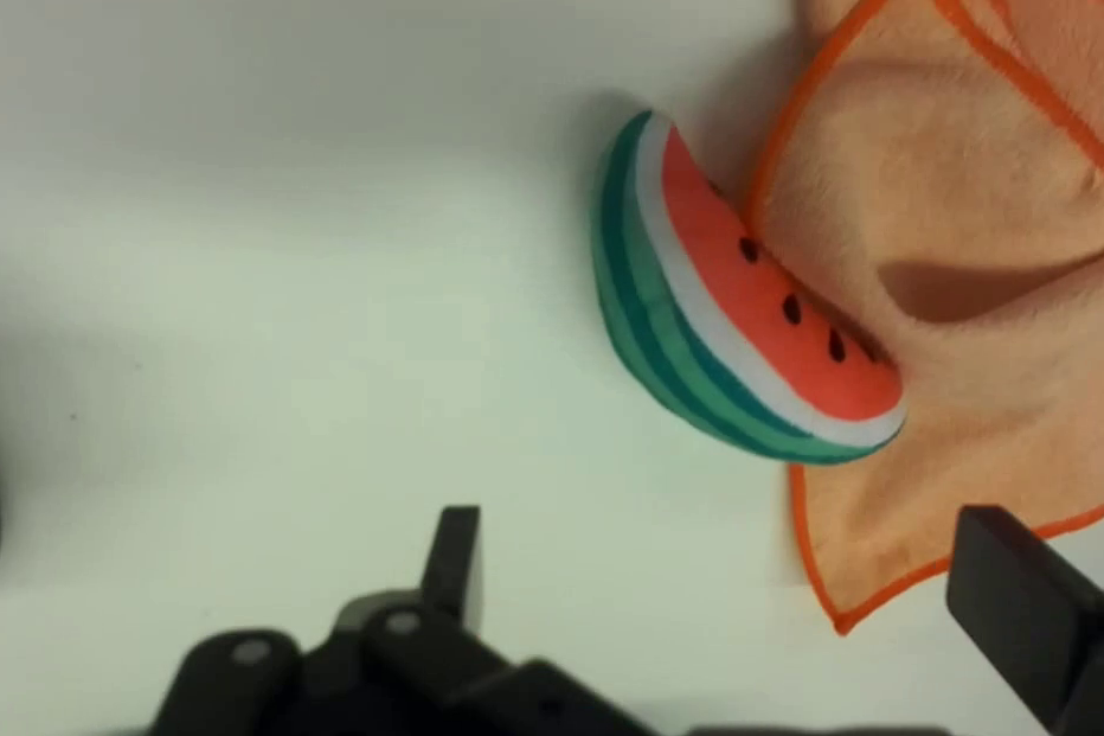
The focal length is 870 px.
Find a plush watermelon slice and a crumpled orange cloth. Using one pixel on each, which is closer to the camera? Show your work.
Plush watermelon slice: pixel (769, 313), depth: about 23.8 cm
Crumpled orange cloth: pixel (988, 402), depth: about 28.5 cm
Comparison: 23.8 < 28.5
Closer: plush watermelon slice
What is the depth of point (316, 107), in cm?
24.9
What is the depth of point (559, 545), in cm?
32.7
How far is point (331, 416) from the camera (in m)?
0.29
